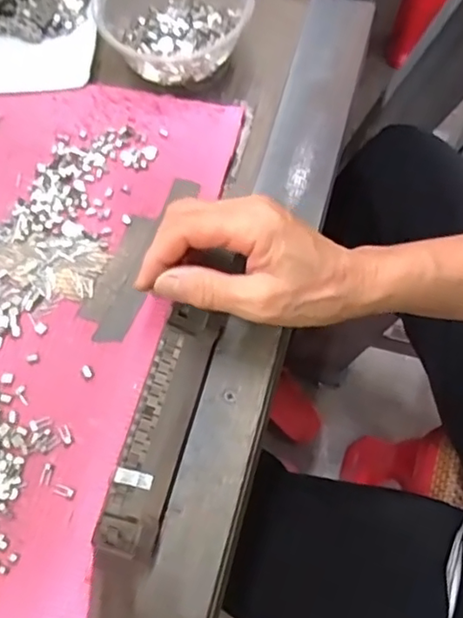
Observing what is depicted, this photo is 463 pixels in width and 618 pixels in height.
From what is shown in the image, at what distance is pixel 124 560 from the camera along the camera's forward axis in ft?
0.984

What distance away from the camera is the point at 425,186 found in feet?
1.867

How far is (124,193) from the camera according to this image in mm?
410

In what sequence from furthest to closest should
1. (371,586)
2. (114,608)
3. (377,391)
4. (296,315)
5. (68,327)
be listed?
(377,391)
(371,586)
(68,327)
(296,315)
(114,608)

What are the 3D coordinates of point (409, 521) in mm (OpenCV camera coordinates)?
(170, 204, 563)

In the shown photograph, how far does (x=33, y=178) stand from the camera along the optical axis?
1.368 feet

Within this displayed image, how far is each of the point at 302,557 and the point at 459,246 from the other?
0.352 metres

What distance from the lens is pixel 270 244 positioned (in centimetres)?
32.2

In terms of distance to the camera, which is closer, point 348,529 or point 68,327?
point 68,327

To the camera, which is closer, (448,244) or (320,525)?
(448,244)

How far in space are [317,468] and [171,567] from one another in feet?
2.369

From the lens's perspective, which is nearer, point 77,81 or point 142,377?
point 142,377

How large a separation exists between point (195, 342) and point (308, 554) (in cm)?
31.2

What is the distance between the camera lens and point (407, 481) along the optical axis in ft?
2.184

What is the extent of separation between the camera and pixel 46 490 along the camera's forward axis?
0.338 meters

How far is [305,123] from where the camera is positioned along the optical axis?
1.431 feet

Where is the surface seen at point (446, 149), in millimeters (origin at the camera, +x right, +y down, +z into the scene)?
(206, -151, 584)

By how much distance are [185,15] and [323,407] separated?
0.736m

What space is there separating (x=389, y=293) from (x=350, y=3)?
0.254m

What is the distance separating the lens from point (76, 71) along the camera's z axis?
45.1cm

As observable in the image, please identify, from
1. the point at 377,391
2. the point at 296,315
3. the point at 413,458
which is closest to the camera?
the point at 296,315

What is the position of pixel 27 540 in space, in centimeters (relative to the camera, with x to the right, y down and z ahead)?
(-11.3, 12.9, 32.9)

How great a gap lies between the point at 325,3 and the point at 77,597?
444 mm
